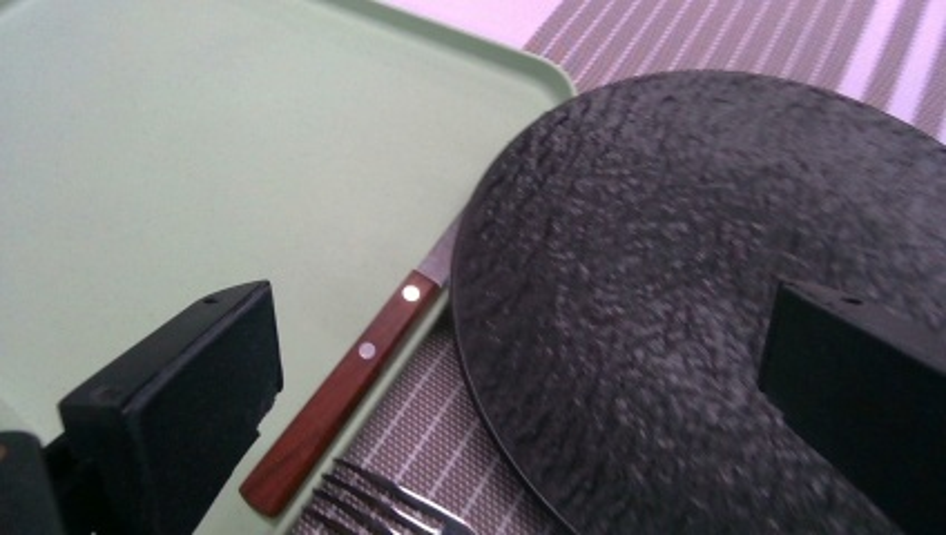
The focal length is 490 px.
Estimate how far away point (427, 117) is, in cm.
24.7
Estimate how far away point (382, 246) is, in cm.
21.3
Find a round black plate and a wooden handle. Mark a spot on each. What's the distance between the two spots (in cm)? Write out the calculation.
Round black plate: at (701, 183), depth ≈ 19.9 cm
Wooden handle: at (277, 475), depth ≈ 15.8 cm
Offset across the image ≈ 18.9 cm
Depth offset = 19.9 - 15.8 = 4.1 cm
Distance = √(offset across the image² + depth offset²) = √(18.9² + 4.1²) = 19.3 cm
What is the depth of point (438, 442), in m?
0.171
